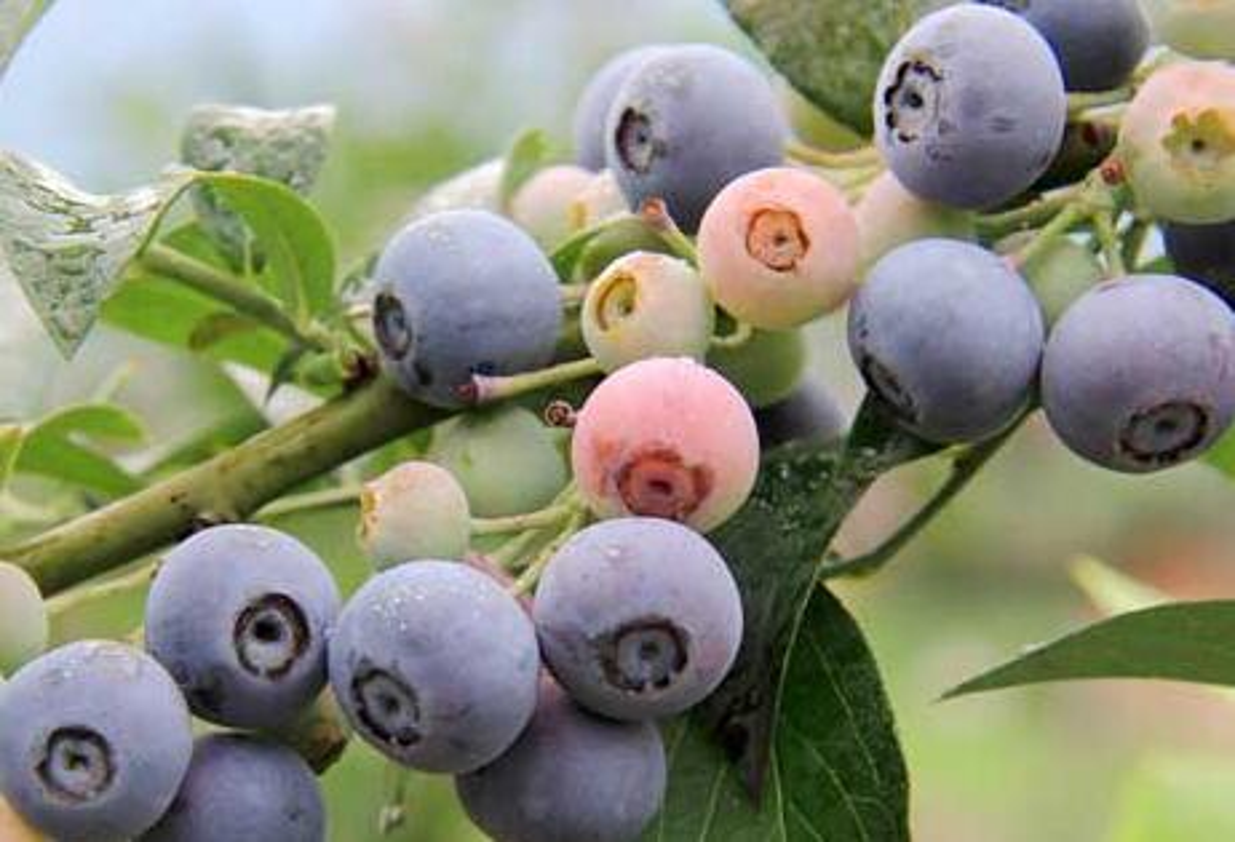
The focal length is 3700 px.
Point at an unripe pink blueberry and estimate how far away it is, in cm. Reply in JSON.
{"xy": [666, 445], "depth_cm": 26.9}
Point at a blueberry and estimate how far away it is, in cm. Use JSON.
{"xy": [437, 666], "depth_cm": 26.3}
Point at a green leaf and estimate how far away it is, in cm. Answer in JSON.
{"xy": [188, 311], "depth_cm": 35.8}
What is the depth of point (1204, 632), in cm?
30.4
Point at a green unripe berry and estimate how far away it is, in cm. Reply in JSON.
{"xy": [648, 311], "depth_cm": 28.0}
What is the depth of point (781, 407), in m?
0.313
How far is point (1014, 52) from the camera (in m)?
0.278
